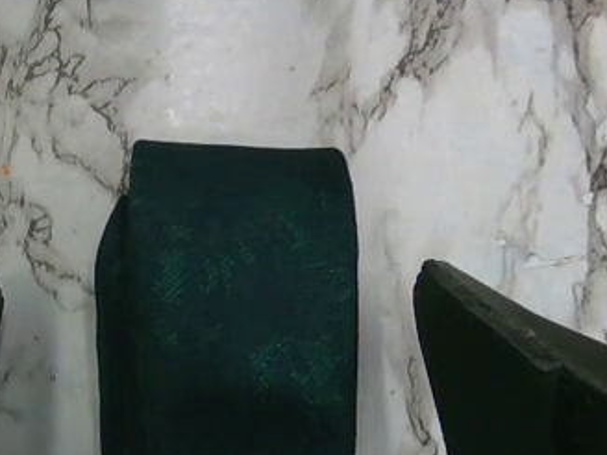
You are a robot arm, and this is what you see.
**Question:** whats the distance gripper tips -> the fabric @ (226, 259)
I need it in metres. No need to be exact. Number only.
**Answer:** 0.02

